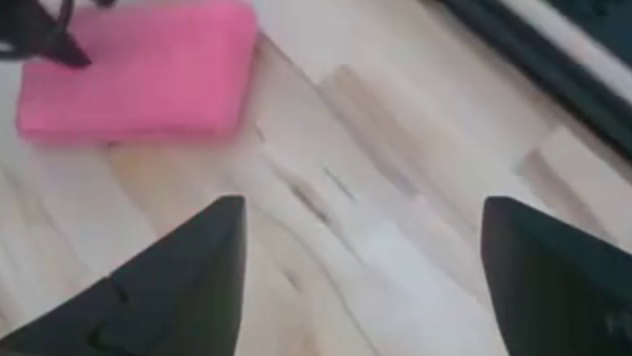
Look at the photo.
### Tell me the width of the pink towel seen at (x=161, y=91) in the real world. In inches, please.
3.4 in.

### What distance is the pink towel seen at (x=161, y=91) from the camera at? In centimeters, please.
39.3 cm.

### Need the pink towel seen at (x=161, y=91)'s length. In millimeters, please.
146 mm.

